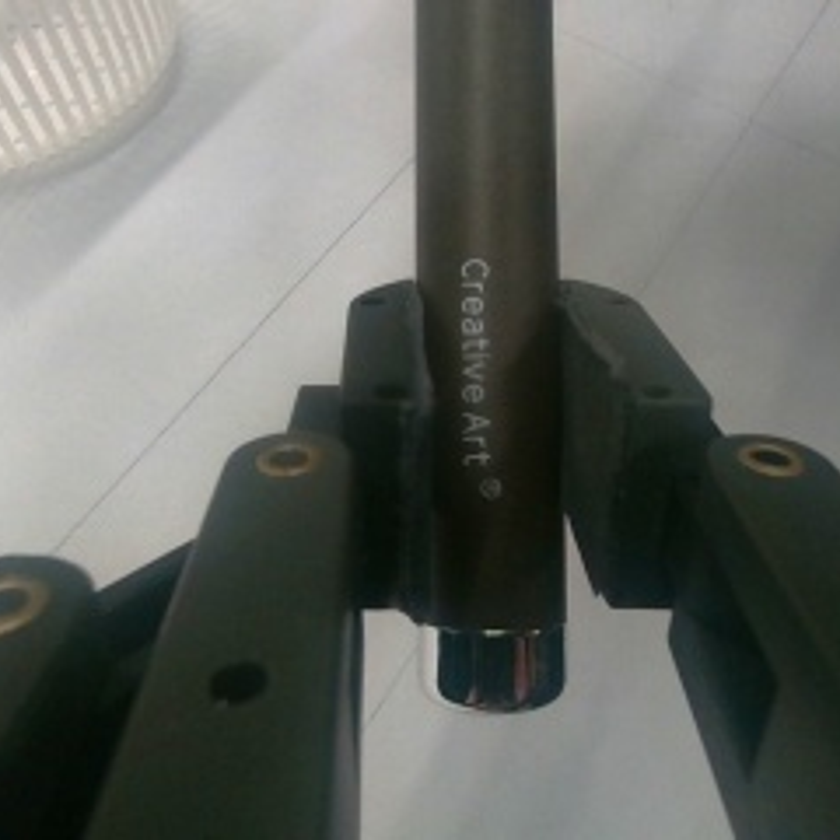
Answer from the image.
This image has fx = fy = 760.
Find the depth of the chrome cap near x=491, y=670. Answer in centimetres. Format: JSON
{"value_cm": 9.7}
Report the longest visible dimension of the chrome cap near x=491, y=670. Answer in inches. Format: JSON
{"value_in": 0.7}
